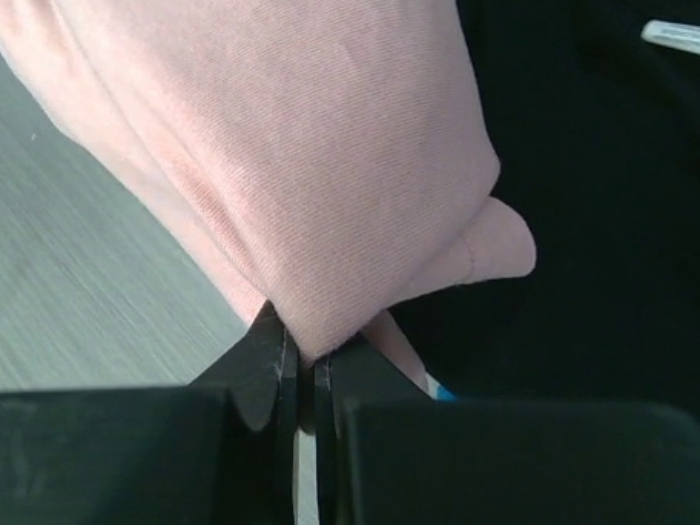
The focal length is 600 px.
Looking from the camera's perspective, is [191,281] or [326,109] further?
[191,281]

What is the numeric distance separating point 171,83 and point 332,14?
3.6 cm

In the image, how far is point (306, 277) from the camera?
0.345 feet

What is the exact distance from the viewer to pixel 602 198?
214mm

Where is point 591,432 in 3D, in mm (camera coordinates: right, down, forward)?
(14, 10, 35)

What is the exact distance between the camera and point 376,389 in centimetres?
8.6

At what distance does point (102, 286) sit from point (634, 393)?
301mm

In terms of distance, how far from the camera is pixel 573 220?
8.63 inches

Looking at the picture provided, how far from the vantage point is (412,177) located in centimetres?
11.3

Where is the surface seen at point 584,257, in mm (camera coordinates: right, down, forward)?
(83, -2, 218)

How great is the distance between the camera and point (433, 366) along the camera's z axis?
0.806 feet

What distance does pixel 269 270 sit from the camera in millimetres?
105

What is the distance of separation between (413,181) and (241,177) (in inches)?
1.26

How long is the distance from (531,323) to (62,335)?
30.9 centimetres

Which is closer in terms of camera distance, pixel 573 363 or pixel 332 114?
pixel 332 114

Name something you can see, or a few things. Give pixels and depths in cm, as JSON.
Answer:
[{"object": "black t-shirt", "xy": [628, 217], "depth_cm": 21.0}, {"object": "pink cloth", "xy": [290, 94], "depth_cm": 11.3}]

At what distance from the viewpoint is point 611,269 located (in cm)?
21.5

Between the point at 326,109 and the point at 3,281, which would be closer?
the point at 326,109
